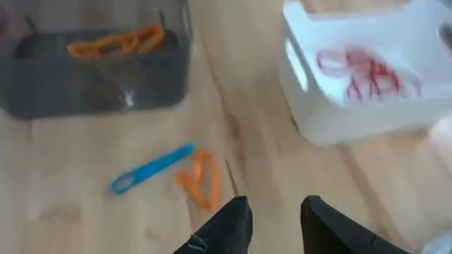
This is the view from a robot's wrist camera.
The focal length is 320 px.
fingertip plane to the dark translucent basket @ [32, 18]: 28.3 cm
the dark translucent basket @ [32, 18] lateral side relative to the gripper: left
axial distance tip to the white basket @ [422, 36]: 31.1 cm
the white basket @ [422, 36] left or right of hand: right
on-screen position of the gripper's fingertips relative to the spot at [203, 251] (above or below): above
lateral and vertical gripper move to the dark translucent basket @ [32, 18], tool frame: left 25.1 cm, then up 7.8 cm
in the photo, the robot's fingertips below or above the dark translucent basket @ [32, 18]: below
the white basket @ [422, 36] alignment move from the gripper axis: right 19.4 cm, then up 5.9 cm
